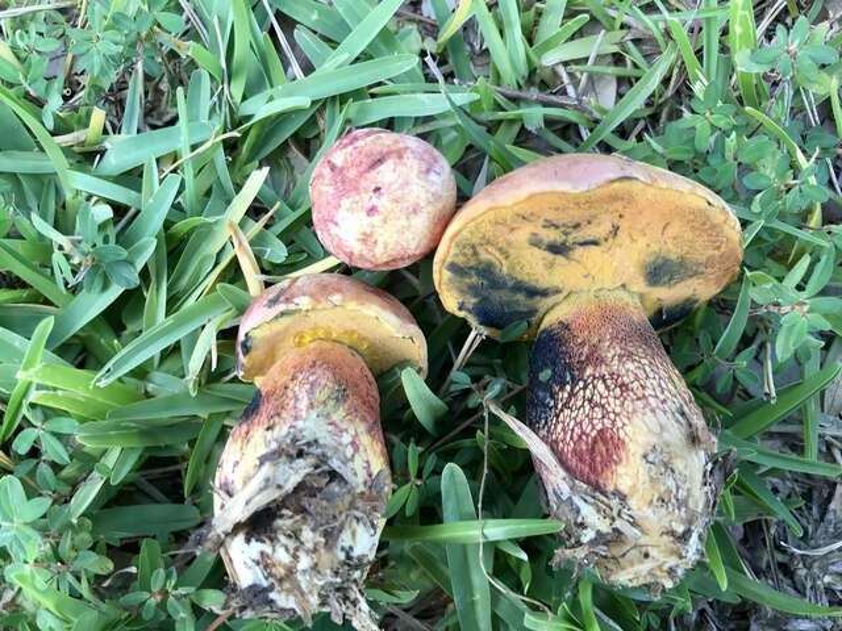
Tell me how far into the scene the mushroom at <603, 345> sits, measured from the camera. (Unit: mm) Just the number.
368
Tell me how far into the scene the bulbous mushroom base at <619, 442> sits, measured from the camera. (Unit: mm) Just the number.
348
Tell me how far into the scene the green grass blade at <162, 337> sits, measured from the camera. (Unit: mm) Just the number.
398
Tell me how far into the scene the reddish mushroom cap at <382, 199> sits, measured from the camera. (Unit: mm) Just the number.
358
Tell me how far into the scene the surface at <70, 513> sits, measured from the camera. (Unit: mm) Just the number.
384
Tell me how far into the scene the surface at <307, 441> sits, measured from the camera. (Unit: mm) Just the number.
348
